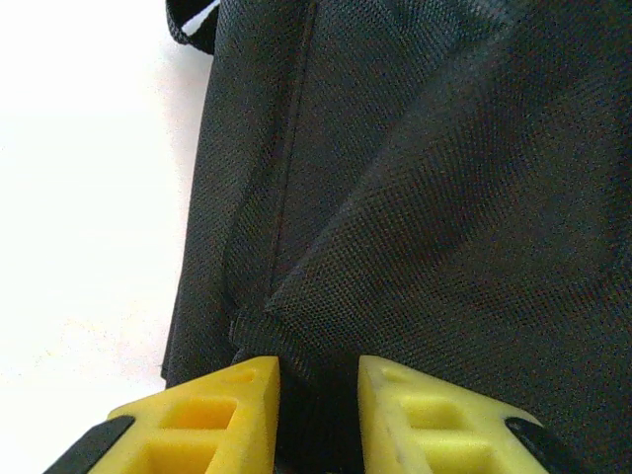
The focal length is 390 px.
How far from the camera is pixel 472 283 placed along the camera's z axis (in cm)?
9.0

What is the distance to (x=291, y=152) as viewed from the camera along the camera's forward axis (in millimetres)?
106

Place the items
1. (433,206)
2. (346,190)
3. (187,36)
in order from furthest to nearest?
(187,36) → (346,190) → (433,206)

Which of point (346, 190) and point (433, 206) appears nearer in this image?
point (433, 206)

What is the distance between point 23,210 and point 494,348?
0.18m

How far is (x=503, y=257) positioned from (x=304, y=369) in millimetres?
53

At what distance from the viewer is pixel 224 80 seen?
0.347 ft

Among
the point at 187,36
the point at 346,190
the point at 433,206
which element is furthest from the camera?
the point at 187,36

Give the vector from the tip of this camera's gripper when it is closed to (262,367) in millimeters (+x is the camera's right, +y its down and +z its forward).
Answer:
(-12, -6, -11)

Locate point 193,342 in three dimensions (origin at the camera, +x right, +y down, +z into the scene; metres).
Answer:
(-0.035, 0.030, 0.111)

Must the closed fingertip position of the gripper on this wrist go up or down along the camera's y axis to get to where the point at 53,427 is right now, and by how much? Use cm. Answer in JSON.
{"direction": "down", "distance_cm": 5.1}

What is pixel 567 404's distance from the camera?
8.9cm

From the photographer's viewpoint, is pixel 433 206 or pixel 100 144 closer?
pixel 433 206

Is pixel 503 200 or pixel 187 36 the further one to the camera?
pixel 187 36

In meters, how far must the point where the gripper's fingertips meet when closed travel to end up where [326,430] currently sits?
0.01

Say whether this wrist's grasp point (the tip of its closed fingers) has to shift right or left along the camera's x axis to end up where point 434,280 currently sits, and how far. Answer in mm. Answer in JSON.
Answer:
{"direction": "right", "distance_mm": 26}

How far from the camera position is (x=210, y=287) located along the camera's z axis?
0.356ft

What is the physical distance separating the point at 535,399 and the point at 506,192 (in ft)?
0.16

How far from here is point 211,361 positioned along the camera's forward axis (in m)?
0.11

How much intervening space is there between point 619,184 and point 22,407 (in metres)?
0.23

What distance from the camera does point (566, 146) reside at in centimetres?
8.6

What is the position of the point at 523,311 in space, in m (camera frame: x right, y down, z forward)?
(0.049, 0.017, 0.089)

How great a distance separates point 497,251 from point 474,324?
0.02 m

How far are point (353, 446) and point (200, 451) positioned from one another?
0.05m

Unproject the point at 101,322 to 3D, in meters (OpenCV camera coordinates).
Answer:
(-0.092, 0.037, 0.166)

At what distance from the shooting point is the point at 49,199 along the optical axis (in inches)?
6.36

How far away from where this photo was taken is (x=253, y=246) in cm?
10.8
